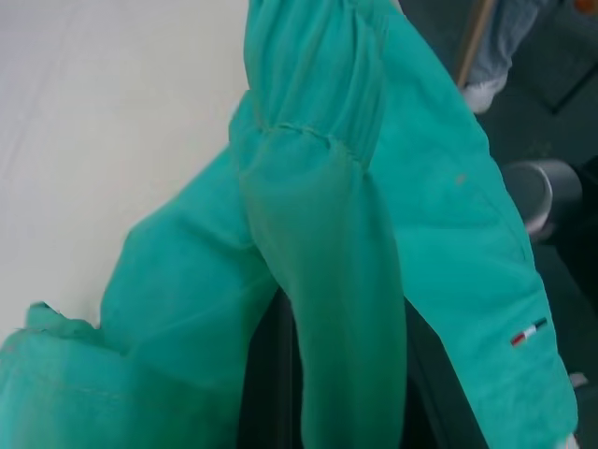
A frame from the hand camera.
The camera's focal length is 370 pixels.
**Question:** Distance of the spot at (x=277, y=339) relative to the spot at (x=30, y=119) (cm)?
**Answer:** About 39.2 cm

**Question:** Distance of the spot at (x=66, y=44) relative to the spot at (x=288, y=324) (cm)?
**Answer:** About 48.3 cm

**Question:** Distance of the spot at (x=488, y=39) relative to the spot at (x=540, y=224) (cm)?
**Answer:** About 88.8 cm

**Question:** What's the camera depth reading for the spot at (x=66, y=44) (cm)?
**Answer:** About 41.1 cm

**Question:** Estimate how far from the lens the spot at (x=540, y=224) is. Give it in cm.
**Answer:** About 35.4 cm

